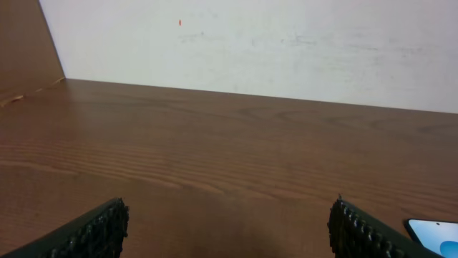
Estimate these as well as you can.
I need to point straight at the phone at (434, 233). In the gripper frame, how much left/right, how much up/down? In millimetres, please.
right by 239, down by 156

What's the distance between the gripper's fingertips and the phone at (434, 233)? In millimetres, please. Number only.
309

